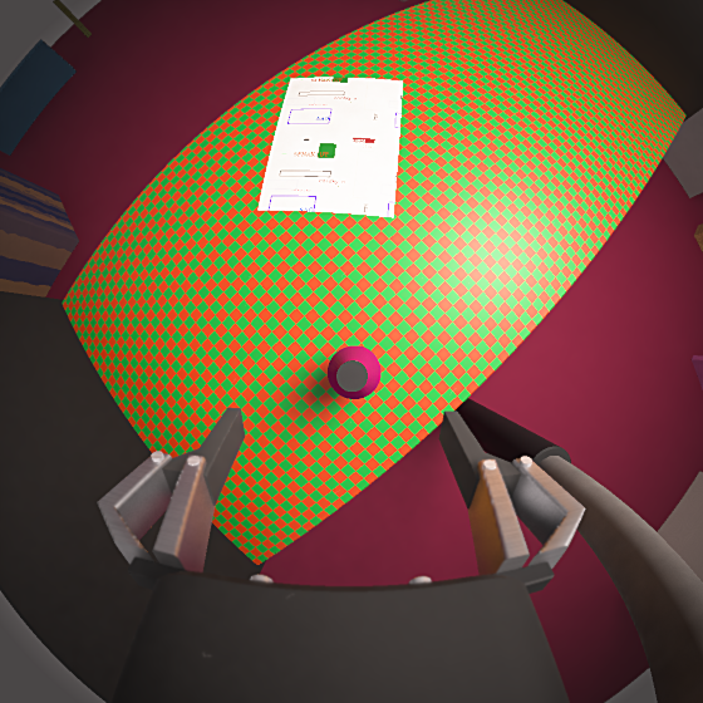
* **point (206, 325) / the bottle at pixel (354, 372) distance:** 283 millimetres
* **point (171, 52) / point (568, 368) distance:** 2686 millimetres
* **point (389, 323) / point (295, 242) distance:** 183 millimetres
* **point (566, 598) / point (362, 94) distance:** 2145 millimetres
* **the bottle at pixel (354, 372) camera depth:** 311 millimetres
